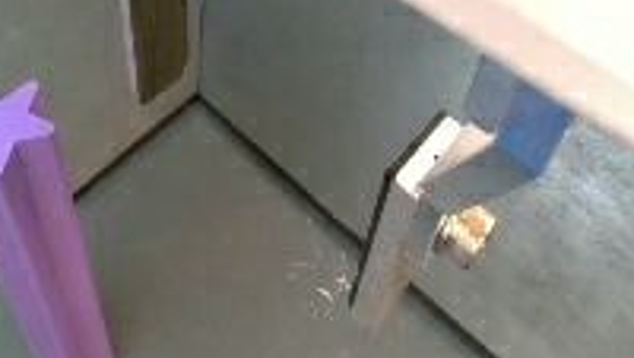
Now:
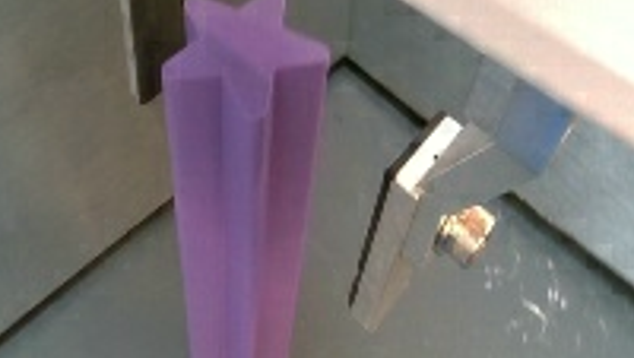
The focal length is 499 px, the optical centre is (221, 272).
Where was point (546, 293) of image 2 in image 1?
[336, 279]
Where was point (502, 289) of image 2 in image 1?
[301, 279]
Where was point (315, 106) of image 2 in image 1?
[52, 161]
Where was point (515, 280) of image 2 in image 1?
[312, 271]
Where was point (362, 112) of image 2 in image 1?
[208, 140]
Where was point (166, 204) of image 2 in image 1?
hidden
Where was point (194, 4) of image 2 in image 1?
out of view
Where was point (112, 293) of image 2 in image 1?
out of view
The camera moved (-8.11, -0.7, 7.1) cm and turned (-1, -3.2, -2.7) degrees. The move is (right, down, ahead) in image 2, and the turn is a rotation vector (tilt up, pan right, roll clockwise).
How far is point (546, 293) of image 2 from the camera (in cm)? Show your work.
Match in image 1: (336, 279)
Lens distortion: small
Corrected for the turn = (336, 279) rotated by (1, 3.2, 2.7) degrees = (365, 276)
Disparity in x = 365 - 546 = -181 px
Pixels from centre = 365 - 221 = 144 px
Depth = (focal length * move right - pixels from centre * move ahead) / disparity = (499 * (-8.11) - 144 * 7.1) / (-181) = (-4046.89 - 1022.4) / (-181) = -5069.29 / (-181) = 28.0 cm
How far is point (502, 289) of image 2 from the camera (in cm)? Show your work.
Match in image 1: (301, 279)
Lens distortion: small
Corrected for the turn = (301, 279) rotated by (1, 3.2, 2.7) degrees = (330, 275)
Disparity in x = 330 - 502 = -172 px
Pixels from centre = 330 - 221 = 109 px
Depth = (focal length * move right - pixels from centre * move ahead) / disparity = (499 * (-8.11) - 109 * 7.1) / (-172) = (-4046.89 - 773.9) / (-172) = -4820.79 / (-172) = 28.0 cm
